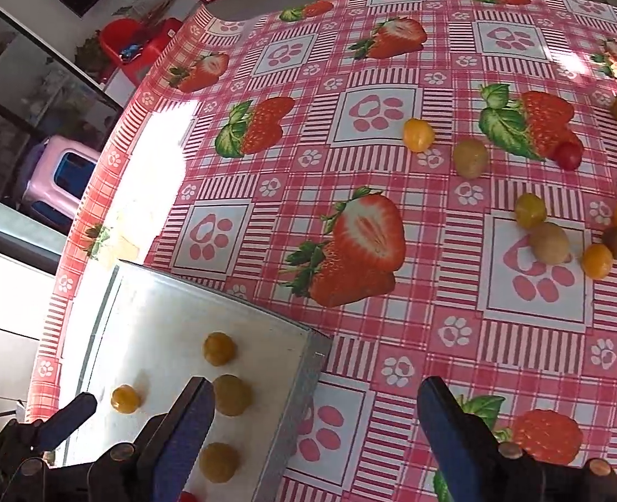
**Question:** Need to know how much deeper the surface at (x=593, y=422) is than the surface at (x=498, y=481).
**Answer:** About 6.6 cm

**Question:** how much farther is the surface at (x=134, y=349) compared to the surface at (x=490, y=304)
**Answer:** About 9.3 cm

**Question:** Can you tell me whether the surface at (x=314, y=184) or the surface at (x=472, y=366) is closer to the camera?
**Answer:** The surface at (x=472, y=366)

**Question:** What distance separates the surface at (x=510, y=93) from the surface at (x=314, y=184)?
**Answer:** About 18.2 cm

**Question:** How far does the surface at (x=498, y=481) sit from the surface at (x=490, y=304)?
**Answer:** About 13.7 cm

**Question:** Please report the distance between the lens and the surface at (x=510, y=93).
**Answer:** About 22.3 cm

